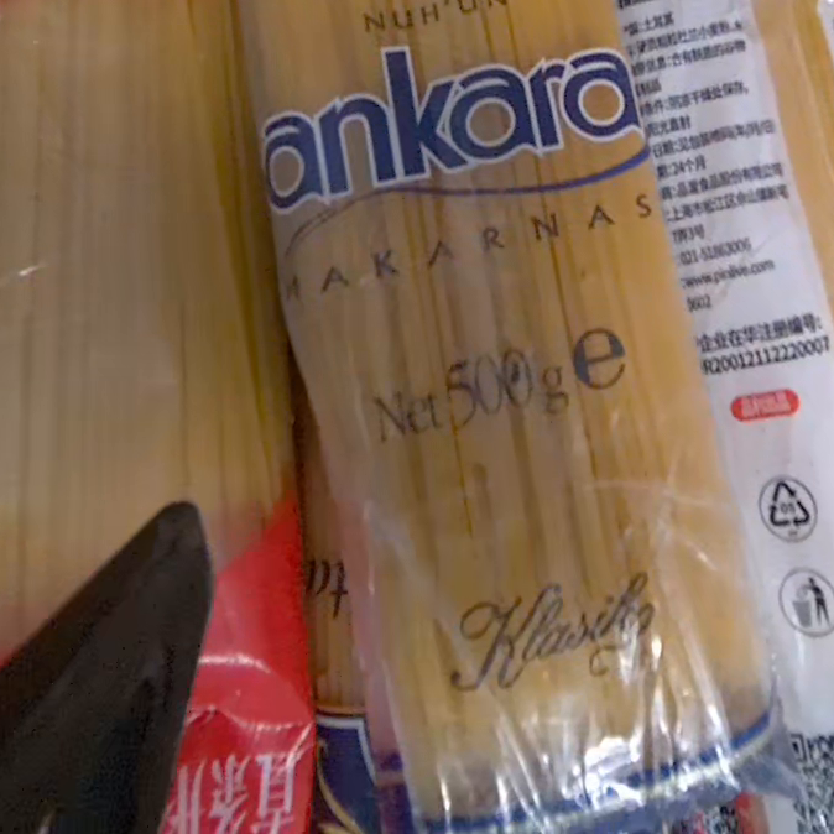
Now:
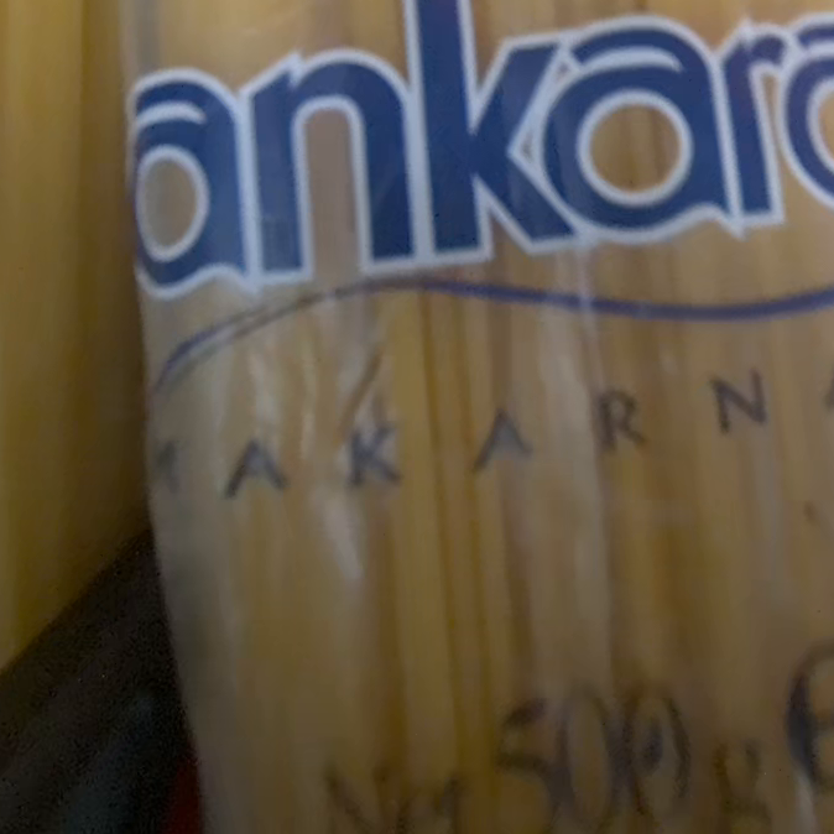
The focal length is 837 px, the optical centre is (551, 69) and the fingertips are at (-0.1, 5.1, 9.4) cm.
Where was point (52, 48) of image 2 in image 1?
[219, 112]
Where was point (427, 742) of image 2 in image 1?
[418, 381]
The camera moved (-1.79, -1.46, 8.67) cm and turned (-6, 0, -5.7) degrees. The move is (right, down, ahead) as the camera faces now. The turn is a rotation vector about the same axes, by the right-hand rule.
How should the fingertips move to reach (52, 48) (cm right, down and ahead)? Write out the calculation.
Same point in image 1: (219, 112)
Lens distortion: small
Corrected for the turn = (219, 112) rotated by (6, 0, 5.7) degrees = (220, -9)
Parallax in x = 220 − 52 = 168 px
Pixels from centre = 220 − 551 = -331 px
Depth = (focal length × move right − pixels from centre × move ahead) ÷ parallax = (837 × (-1.79) − (-331) × 8.67) ÷ 168 = (-1498.23 − (-2869.77)) ÷ 168 = 1371.54 ÷ 168 = 8.2 cm
Right of the camera = (x − centre x) × depth ÷ focal length = (52 − 551) × 8.2 ÷ 837 = -4.9 cm
Down from the camera = (y − centre y) × depth ÷ focal length = (48 − 69) × 8.2 ÷ 837 = -0.2 cm
Offset = (right, down, depth) − fingertips = (-4.9, -0.2, 8.2) − (-0.1, 5.1, 9.4) = (-4.8, -5.3, -1.2) cm
Between the fingers? no
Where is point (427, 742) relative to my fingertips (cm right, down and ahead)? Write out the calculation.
Same point in image 1: (418, 381)
Lens distortion: small
Corrected for the turn = (418, 381) rotated by (6, 0, 5.7) degrees = (397, 271)
Parallax in y = 271 − 742 = -471 px
Pixels from centre = 271 − 69 = 202 px
Depth = (focal length × move down − pixels from centre × move ahead) ÷ parallax = (837 × (-1.46) − 202 × 8.67) ÷ (-471) = (-1222.02 − 1751.34) ÷ (-471) = -2973.36 ÷ (-471) = 6.3 cm
Right of the camera ≈ -0.9 cm
Down from the camera ≈ 4.8 cm
Offset = (right, down, depth) − fingertips = (-0.9, 4.8, 6.3) − (-0.1, 5.1, 9.4) = (-0.8, -0.3, -3.1) cm
Between the fingers? maybe
